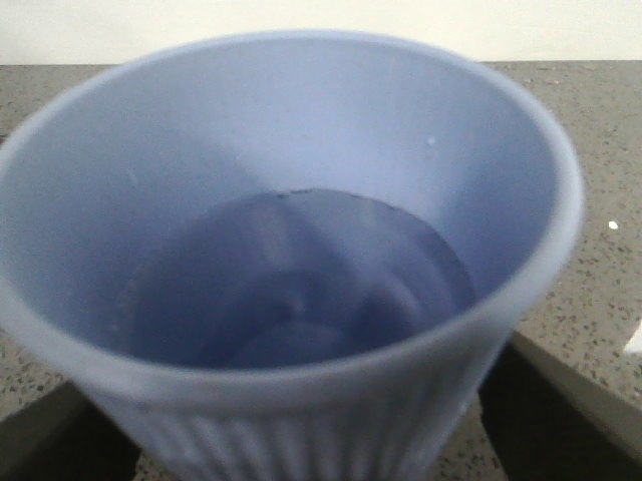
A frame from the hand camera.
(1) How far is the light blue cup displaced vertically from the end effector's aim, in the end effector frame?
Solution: 0.054 m up
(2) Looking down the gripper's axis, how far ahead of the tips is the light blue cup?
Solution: 0.013 m
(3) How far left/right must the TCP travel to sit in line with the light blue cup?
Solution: 0.018 m right
